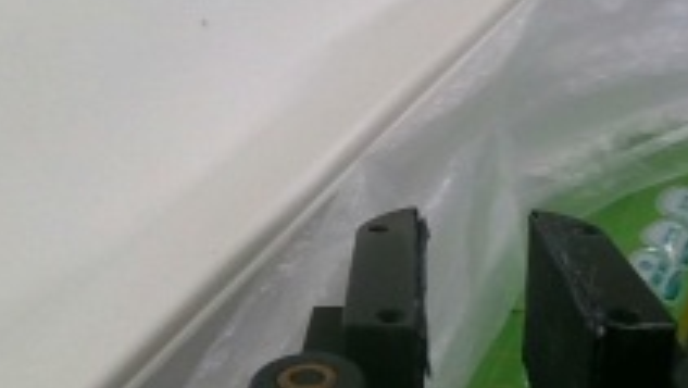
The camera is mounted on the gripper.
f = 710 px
- Work out which of the surface at (60,34) and the surface at (484,317) is closer to the camera. Return JSON.
- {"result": "surface at (484,317)"}
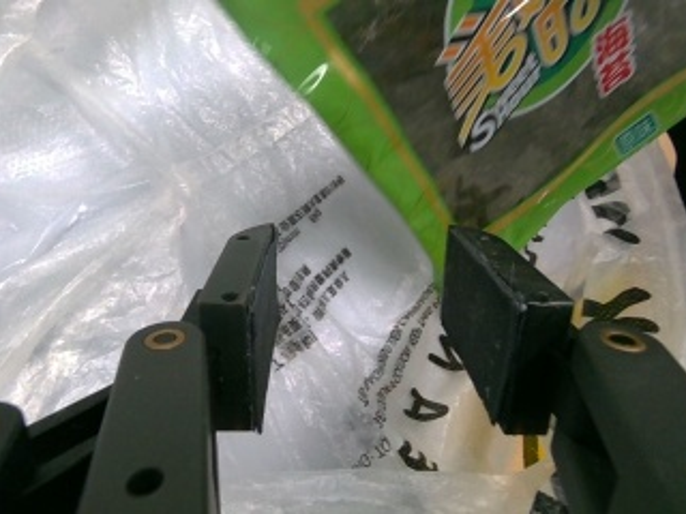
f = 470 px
- Work out which of the surface at (314,157) and the surface at (371,487) is closer to the camera. Return JSON.
- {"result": "surface at (371,487)"}
